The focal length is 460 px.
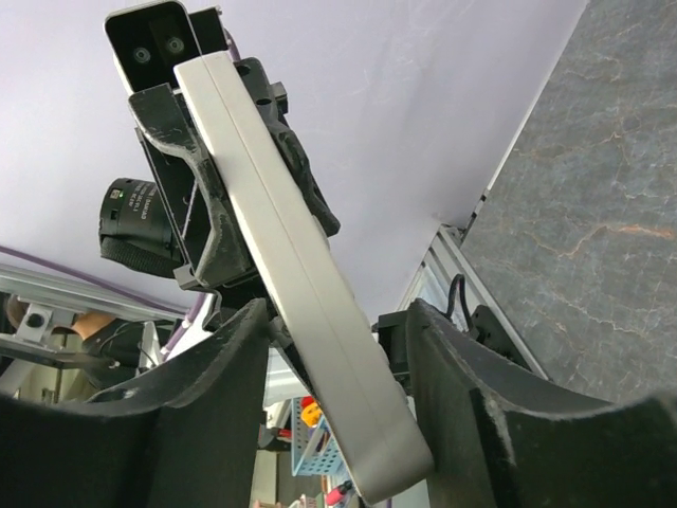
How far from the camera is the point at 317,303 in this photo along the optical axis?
120 millimetres

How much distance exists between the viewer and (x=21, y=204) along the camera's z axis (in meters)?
0.673

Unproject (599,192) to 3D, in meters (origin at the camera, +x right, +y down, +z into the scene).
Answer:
(0.254, -0.060, 0.440)

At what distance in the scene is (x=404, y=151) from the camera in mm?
689

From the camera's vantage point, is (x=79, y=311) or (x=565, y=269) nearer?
(x=565, y=269)

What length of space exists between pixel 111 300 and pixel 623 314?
2.316 feet

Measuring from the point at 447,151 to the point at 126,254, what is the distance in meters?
0.522

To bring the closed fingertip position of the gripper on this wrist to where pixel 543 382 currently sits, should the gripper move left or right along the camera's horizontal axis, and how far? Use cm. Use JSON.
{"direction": "right", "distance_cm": 3.7}

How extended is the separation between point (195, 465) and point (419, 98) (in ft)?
2.137

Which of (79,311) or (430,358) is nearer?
(430,358)

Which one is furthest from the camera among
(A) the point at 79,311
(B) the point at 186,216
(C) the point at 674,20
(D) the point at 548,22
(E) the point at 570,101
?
(A) the point at 79,311

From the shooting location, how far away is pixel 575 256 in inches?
17.52

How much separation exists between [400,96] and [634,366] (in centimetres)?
45.4

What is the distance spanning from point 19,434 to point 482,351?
84mm

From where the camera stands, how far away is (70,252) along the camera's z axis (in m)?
0.716

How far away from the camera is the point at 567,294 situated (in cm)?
44.3

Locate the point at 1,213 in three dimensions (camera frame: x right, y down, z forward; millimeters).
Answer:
(-498, -60, 676)

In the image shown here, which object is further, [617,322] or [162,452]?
[617,322]

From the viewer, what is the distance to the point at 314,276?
0.123m

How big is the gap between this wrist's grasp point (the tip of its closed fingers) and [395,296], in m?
0.675

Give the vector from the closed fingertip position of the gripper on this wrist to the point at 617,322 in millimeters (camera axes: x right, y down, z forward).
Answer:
(234, 40, 229)

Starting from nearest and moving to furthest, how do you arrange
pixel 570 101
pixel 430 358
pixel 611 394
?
1. pixel 430 358
2. pixel 611 394
3. pixel 570 101

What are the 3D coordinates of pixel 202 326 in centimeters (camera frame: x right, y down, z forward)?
(-11.4, 6.1, 38.6)

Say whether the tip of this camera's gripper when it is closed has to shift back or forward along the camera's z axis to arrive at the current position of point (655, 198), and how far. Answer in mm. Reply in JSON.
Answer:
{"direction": "forward", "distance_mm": 227}

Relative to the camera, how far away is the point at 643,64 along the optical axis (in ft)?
1.404

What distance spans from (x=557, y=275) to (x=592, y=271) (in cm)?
4.5

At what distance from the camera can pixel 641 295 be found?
0.364 meters
